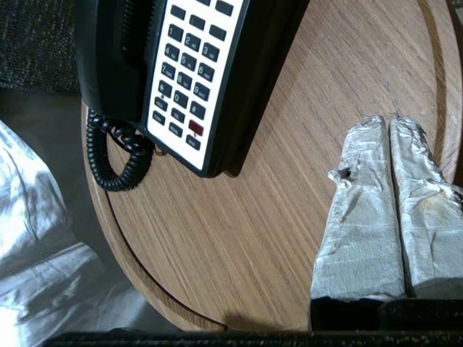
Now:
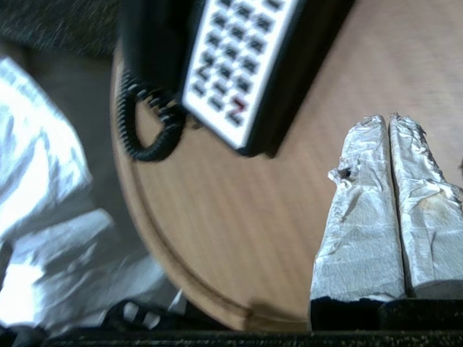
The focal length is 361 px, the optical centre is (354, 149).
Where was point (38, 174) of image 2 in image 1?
[15, 211]
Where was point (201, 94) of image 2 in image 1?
[162, 122]
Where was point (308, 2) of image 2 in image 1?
[249, 29]
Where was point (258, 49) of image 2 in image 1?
[208, 76]
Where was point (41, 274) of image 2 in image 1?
[24, 312]
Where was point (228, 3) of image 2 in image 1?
[176, 36]
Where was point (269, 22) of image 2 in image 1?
[215, 50]
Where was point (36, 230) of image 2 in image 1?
[17, 269]
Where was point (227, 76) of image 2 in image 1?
[183, 103]
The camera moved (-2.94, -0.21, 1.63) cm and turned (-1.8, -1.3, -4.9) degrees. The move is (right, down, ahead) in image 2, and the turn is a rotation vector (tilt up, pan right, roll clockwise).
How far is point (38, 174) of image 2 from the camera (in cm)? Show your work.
In image 1: (15, 211)
Lens distortion: too large to triangulate
Depth ≈ 46.6 cm
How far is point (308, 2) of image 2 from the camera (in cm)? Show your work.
In image 1: (249, 29)
Lens distortion: small
With the camera's turn undone = (249, 29) rotated by (1.8, 1.3, 4.9) degrees = (268, 9)
Parallax in x = 268 − 308 = -40 px
Pixels from centre = 268 − 354 = -86 px
Depth = (focal length × move right − pixels from centre × move ahead) ÷ parallax = (361 × (-2.94) − (-86) × 1.63) ÷ (-40) = (-1061.34 − (-140.18)) ÷ (-40) = -921.16 ÷ (-40) = 23.0 cm
